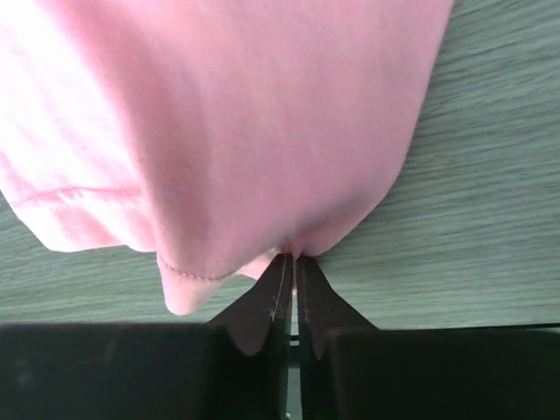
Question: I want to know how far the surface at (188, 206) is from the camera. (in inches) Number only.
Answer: 5.5

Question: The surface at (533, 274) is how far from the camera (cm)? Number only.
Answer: 12.4

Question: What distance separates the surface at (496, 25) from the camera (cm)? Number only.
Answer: 9.2

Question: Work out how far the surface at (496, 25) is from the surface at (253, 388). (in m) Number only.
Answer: 0.091

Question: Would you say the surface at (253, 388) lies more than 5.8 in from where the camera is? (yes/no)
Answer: No

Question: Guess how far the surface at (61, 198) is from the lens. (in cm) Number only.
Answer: 16.1

